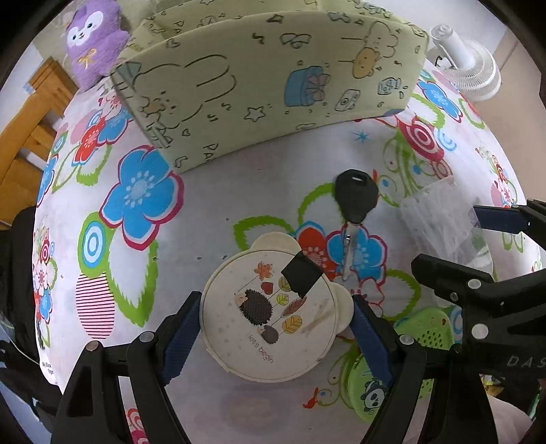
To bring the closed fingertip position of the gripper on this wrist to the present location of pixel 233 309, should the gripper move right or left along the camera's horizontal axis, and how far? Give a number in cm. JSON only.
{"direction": "left", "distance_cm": 2.1}

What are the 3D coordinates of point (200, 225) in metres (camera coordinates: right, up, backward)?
(-0.049, 0.009, -0.131)

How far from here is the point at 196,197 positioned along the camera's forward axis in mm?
136

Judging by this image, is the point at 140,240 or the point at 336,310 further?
the point at 140,240

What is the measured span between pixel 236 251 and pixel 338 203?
0.238 feet

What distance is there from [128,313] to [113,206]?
0.089m

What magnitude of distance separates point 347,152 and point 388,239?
0.235ft

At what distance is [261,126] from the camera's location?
0.122 meters

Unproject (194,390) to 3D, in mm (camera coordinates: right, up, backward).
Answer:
(-55, -103, -106)

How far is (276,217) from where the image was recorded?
0.433ft

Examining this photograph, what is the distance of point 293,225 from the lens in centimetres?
13.1

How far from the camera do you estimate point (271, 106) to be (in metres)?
0.106

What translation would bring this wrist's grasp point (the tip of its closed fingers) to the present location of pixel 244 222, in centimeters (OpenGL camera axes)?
(-1.9, 4.5, -0.1)

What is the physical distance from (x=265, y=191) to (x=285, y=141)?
4.4cm

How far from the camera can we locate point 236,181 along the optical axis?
0.138 metres

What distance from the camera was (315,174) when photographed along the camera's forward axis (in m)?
0.139

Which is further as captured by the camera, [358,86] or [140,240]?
[140,240]

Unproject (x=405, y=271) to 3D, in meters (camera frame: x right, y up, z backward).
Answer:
(0.089, -0.022, -0.122)

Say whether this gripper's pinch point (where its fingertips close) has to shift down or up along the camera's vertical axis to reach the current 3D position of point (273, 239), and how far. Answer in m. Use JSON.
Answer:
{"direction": "up", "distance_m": 0.034}

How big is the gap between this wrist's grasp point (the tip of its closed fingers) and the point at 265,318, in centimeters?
3.0

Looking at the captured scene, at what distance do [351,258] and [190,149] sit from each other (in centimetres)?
12.4

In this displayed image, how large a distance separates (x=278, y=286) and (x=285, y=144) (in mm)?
102

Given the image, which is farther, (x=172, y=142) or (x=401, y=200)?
(x=401, y=200)

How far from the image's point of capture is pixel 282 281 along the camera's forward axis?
107mm

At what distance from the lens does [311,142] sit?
145mm
